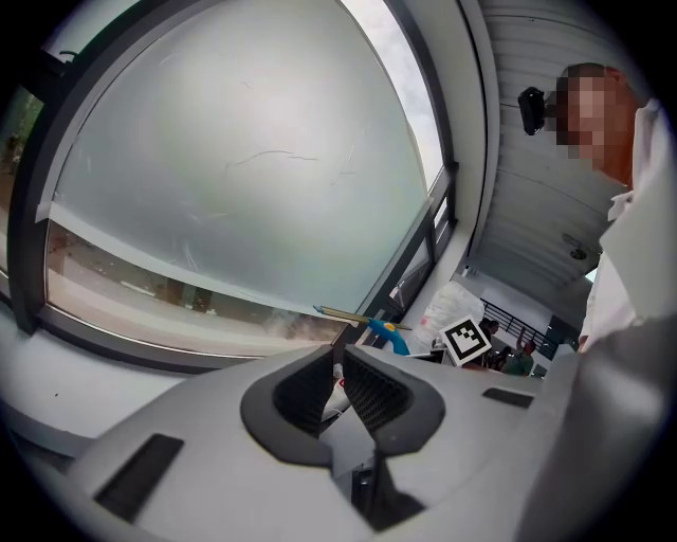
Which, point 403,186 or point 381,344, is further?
point 381,344

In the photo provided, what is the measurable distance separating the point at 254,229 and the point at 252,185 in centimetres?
14.1

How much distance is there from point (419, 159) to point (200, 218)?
1249 mm

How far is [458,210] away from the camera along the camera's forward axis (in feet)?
5.654

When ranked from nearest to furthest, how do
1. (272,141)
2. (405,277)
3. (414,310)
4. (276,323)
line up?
1. (272,141)
2. (276,323)
3. (405,277)
4. (414,310)

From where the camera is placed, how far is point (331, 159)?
55.5 centimetres

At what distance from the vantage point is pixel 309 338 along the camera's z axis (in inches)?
54.14

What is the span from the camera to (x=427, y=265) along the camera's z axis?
1.840 m

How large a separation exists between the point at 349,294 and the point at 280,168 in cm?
81.5

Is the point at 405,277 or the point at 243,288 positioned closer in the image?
the point at 243,288

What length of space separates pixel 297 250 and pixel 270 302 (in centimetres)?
25.7

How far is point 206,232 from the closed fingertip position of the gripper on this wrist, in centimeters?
51.9

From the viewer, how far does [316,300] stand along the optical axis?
33.85 inches

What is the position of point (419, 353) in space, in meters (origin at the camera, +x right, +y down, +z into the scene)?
(0.389, 0.389, 0.646)

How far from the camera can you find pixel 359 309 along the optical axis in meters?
1.211

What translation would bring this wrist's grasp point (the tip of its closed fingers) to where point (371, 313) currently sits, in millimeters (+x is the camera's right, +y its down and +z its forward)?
(276, 294, 1101)

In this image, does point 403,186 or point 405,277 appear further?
point 405,277

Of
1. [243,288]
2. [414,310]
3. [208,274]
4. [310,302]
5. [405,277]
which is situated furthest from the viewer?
[414,310]

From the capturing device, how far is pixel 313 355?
90 millimetres

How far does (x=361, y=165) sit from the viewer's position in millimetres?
656

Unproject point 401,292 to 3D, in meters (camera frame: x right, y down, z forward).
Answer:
(0.748, 0.264, 1.734)

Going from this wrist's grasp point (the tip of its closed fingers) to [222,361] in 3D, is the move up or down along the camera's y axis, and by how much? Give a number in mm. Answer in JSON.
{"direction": "down", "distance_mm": 369}

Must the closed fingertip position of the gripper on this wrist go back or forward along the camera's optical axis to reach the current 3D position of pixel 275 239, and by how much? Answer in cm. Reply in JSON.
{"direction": "forward", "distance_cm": 45.5}

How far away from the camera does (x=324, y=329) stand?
1423 mm

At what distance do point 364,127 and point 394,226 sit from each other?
64.0 centimetres

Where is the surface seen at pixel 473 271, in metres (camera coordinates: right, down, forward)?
(3.054, 0.046, 2.910)

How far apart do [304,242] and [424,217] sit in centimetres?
107.7
